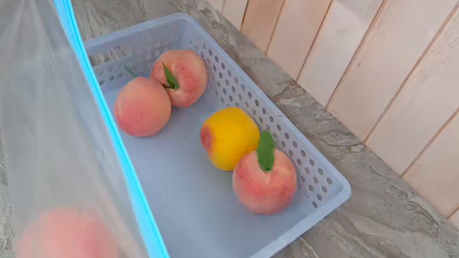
The arm nudges the pink peach seen at (144,104) directly toward the yellow fruit seen at (228,130). In which image direction does the pink peach seen at (144,104) move, right or left?
Answer:
Right.
Suppose the pink peach seen at (144,104) and a cup placed at the exact middle of the image trade positions. Which way does the pink peach seen at (144,104) travel, left or right?
Answer:
Right.
Plotting raw top-origin pixel (x, y) centers on a standard y-up chart, which point sits nearer the chart's bottom, the yellow fruit seen at (228,130) or the orange-red peach seen at (266,190)?
Answer:
The yellow fruit.
